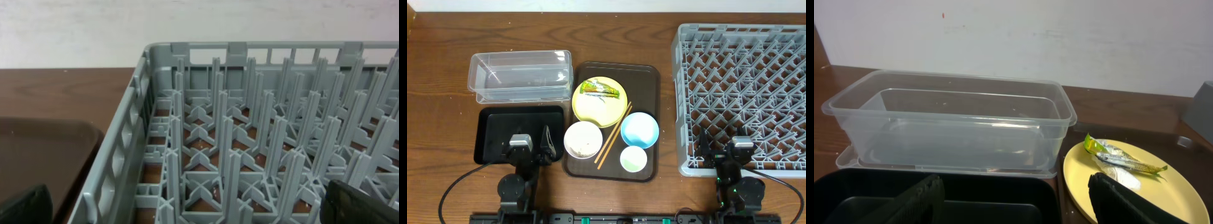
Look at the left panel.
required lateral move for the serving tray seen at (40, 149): Left
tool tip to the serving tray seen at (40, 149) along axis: 10in
